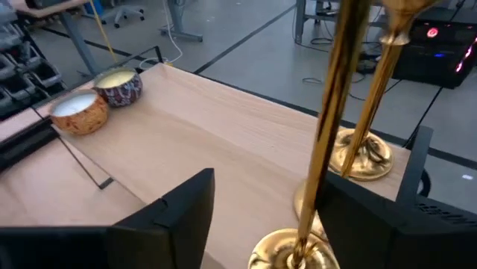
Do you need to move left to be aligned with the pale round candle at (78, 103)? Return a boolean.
True

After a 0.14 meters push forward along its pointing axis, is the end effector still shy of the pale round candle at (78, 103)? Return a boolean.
True

